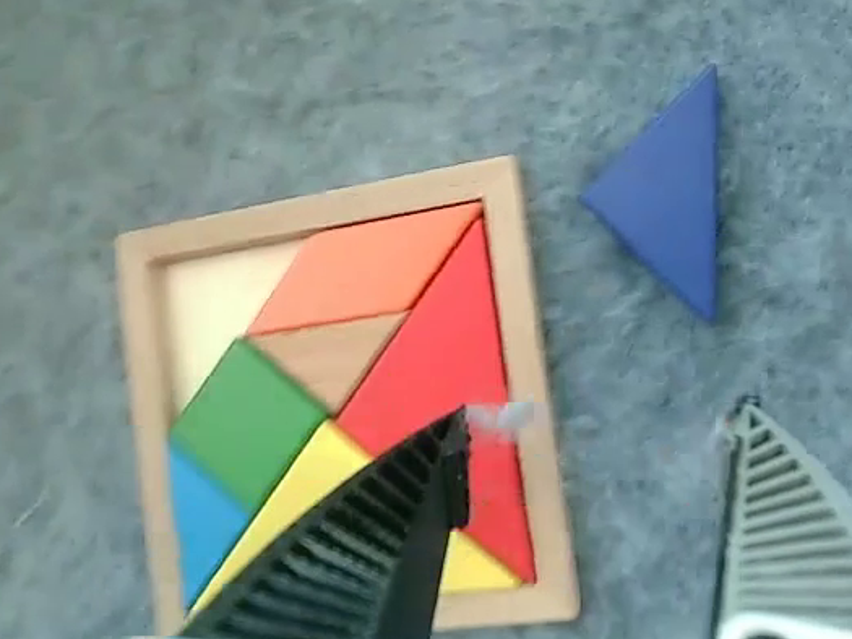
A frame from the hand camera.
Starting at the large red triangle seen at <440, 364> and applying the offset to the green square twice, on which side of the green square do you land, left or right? left
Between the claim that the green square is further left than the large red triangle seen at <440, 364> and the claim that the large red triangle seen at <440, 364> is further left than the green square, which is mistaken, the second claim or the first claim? the second claim
